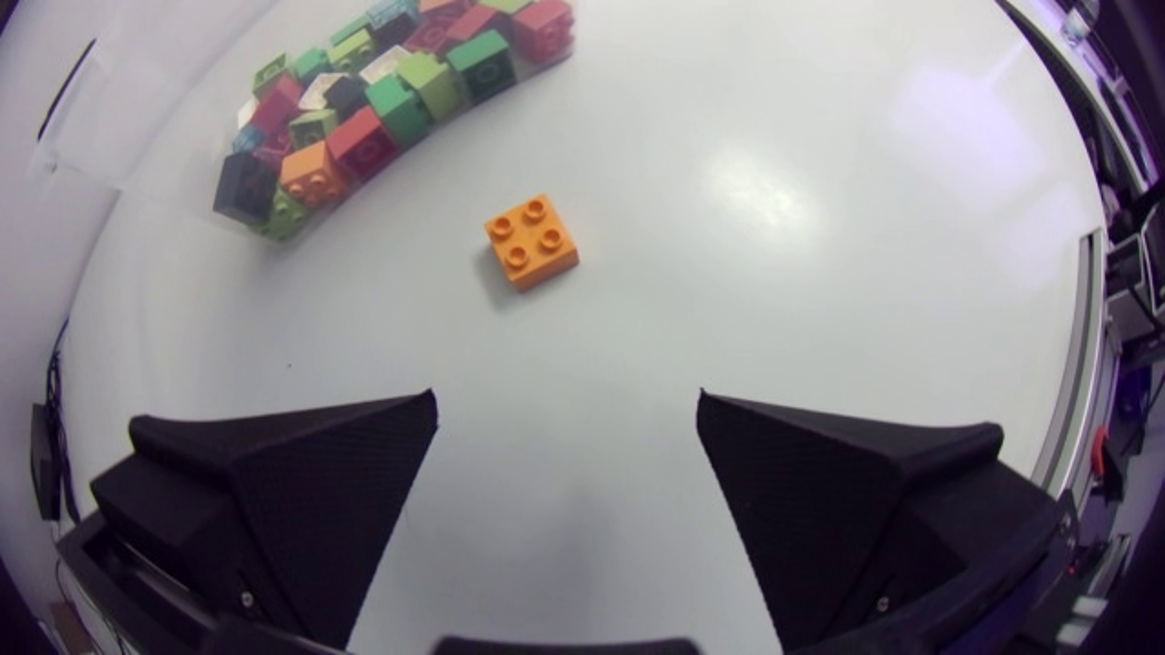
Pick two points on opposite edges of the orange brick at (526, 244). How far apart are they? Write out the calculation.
True span: about 3.0 cm
Edges: (499, 258), (563, 227)
Span in pixels = sqrt((563 - 499)^2 + (258 - 227)^2) = 71 px
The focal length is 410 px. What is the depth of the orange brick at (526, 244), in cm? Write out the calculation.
Distance from the camera = focal length * true span / span in pixels = 410 * 3.0 / 71 = 17.3 cm
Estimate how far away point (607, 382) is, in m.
0.17
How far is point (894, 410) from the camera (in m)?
0.15
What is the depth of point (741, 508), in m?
0.08
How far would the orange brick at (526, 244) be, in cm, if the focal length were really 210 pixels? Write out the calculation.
Distance from the camera = focal length * true span / span in pixels = 210 * 3.0 / 71 = 8.9 cm
